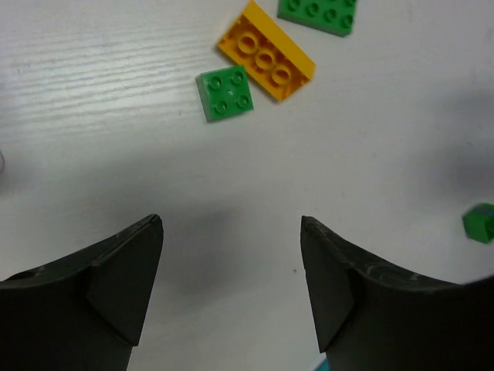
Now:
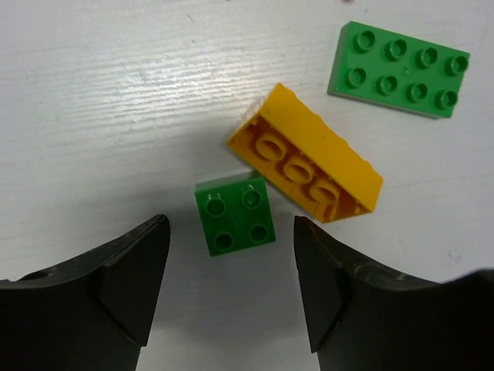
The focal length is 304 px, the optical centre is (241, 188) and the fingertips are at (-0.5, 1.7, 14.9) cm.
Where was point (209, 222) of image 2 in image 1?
[212, 92]
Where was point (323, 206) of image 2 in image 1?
[281, 88]
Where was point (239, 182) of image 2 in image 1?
[229, 67]
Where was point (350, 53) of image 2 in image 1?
out of view
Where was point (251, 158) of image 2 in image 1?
[234, 55]
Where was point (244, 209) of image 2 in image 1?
[233, 84]
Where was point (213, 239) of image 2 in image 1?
[215, 104]
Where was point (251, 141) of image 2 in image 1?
[234, 41]
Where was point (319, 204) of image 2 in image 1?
[278, 86]
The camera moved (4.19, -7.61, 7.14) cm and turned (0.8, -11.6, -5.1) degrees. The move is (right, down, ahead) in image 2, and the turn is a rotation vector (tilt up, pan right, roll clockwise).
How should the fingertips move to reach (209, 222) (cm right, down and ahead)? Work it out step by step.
Match in image 1: (212, 92)
Lens distortion: small
Corrected for the turn = (212, 92) rotated by (-0.8, 11.6, 5.1) degrees = (282, 97)
Parallax in y = 97 - 222 = -125 px
Pixels from centre = 97 - 188 = -91 px
Depth = (focal length × move down - pixels from centre × move ahead) / parallax = (304 × (-7.61) - (-91) × 7.14) / (-125) = (-2313.44 - (-649.74)) / (-125) = -1663.7 / (-125) = 13.3 cm
Right of the camera = (x - centre x) × depth / focal length = (209 - 241) × 13.3 / 304 = -1.4 cm
Down from the camera = (y - centre y) × depth / focal length = (222 - 188) × 13.3 / 304 = 1.5 cm
From the fingertips = (right, down, depth) - fingertips = (-1.4, 1.5, 13.3) - (-0.5, 1.7, 14.9) = (-0.9, -0.2, -1.6) cm
Between the fingers? maybe
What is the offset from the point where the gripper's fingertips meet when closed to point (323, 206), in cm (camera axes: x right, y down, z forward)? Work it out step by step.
Match in image 1: (281, 88)
Lens distortion: small
Corrected for the turn = (281, 88) rotated by (-0.8, 11.6, 5.1) degrees = (355, 95)
Parallax in y = 95 - 206 = -111 px
Pixels from centre = 95 - 188 = -93 px
Depth = (focal length × move down - pixels from centre × move ahead) / parallax = (304 × (-7.61) - (-93) × 7.14) / (-111) = (-2313.44 - (-664.02)) / (-111) = -1649.42 / (-111) = 14.9 cm
Right of the camera = (x - centre x) × depth / focal length = (323 - 241) × 14.9 / 304 = 4.0 cm
Down from the camera = (y - centre y) × depth / focal length = (206 - 188) × 14.9 / 304 = 0.9 cm
From the fingertips = (right, down, depth) - fingertips = (4.0, 0.9, 14.9) - (-0.5, 1.7, 14.9) = (4.5, -0.8, 0.0) cm
Between the fingers? maybe
